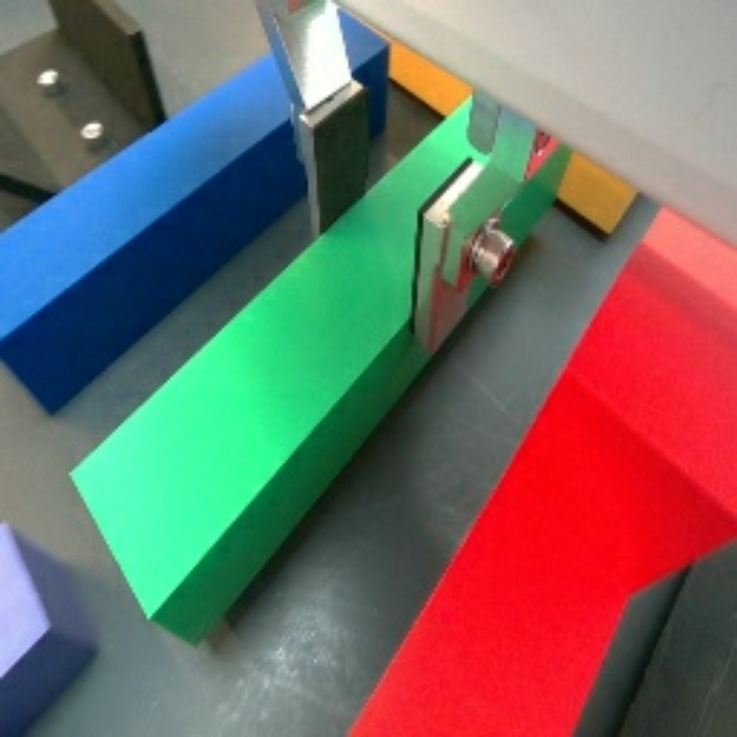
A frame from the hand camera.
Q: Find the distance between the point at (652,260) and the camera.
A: 8.3 cm
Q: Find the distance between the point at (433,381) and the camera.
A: 18.6 cm
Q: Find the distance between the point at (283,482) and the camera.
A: 13.0 cm
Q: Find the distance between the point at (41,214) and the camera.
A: 17.1 cm
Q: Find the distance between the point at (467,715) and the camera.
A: 8.1 cm
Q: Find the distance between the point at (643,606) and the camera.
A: 15.2 cm
